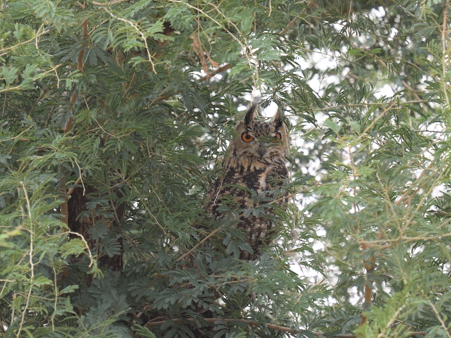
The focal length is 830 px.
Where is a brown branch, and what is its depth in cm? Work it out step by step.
Position in the image: (256, 324)
Endpoints: (143, 324), (424, 333)
Apparent size = sqrt((424 - 143)^2 + (333 - 324)^2) = 281 px
Physical size ≈ 67.9 cm
Distance = focal length * physical size / apparent size = 830 * 67.9 / 281 = 200.6 cm
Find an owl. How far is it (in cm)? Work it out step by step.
Position in the image: (251, 175)
Endpoints: (241, 257), (258, 99)
Apparent size = sqrt((258 - 241)^2 + (257 - 99)^2) = 159 px
Physical size ≈ 48.8 cm
Distance = focal length * physical size / apparent size = 830 * 48.8 / 159 = 254.7 cm
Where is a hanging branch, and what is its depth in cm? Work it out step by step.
Position in the image: (69, 127)
Endpoints: (61, 220), (84, 4)
Apparent size = sqrt((84 - 61)^2 + (220 - 4)^2) = 217 px
Physical size ≈ 49.7 cm
Distance = focal length * physical size / apparent size = 830 * 49.7 / 217 = 190.1 cm
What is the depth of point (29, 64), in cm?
169.2
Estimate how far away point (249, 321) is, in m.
2.003
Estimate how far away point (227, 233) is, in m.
1.982
